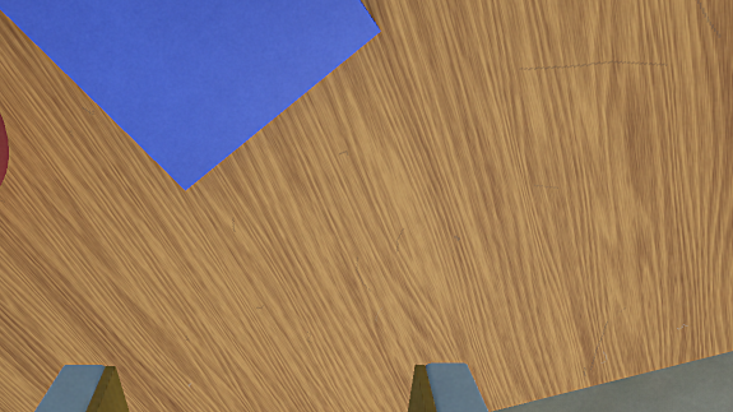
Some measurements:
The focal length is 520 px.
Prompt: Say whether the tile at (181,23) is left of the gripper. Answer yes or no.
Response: Yes

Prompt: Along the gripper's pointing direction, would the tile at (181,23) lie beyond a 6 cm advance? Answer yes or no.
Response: Yes

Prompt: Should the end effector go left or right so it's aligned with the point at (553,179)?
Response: Right

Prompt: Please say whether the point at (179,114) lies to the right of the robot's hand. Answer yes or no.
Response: No

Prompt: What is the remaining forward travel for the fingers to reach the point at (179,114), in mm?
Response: 130 mm

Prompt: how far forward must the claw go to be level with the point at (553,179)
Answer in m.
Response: 0.130 m

